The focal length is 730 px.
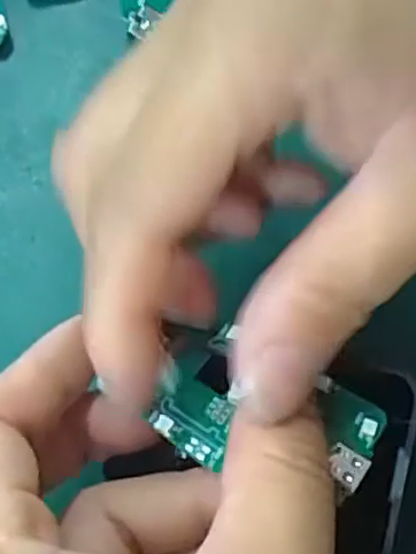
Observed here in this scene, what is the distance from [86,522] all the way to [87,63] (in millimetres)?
142

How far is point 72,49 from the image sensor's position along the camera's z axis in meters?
0.231

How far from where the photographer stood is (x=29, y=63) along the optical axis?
23.1cm

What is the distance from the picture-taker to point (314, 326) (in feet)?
0.433

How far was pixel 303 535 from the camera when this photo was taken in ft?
0.389

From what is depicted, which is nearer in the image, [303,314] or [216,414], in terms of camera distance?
[303,314]

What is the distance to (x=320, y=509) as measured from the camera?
4.88 inches

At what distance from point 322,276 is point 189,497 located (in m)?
0.055

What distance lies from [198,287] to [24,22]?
0.125 m

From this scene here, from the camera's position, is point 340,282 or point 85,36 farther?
point 85,36

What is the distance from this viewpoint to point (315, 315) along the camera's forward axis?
5.19 inches

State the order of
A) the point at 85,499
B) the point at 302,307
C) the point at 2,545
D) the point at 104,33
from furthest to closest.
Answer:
1. the point at 104,33
2. the point at 85,499
3. the point at 302,307
4. the point at 2,545

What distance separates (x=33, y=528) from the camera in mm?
118

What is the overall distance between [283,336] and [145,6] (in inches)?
5.41

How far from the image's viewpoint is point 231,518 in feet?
0.402

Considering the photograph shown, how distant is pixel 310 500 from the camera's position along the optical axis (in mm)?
125

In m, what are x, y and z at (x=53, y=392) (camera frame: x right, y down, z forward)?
(-0.031, 0.023, 0.147)

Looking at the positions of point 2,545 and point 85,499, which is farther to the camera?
point 85,499

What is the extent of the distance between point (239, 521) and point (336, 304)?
41 millimetres

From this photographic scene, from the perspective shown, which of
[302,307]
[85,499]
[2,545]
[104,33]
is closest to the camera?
[2,545]

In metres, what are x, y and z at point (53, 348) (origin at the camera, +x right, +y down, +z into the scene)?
(-0.032, 0.015, 0.153)

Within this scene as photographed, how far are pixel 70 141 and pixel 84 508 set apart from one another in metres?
0.076

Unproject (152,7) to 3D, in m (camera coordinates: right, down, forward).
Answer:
(-0.017, -0.082, 0.227)
